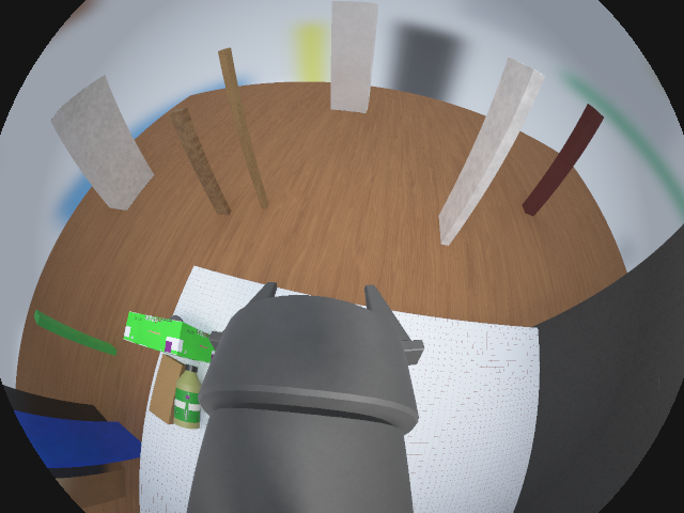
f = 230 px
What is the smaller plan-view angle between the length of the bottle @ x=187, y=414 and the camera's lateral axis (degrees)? 89
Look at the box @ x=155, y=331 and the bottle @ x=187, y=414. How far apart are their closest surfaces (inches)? 0.5
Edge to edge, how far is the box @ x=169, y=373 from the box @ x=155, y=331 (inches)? 0.5
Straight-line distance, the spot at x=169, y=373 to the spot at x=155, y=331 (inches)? 8.5
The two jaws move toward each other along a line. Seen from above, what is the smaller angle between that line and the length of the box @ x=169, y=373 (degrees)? 79
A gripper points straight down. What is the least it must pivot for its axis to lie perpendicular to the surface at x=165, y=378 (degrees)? 0
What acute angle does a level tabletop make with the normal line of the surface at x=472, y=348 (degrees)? 90
